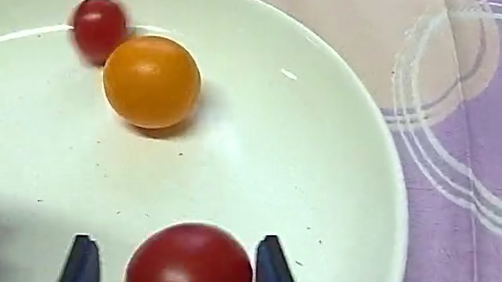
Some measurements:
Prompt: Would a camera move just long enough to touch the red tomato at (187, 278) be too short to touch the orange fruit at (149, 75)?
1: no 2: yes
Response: 2

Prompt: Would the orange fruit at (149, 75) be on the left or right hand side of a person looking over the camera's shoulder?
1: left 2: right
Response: 1

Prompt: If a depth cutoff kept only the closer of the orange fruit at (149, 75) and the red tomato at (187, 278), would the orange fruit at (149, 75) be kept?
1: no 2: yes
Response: 1

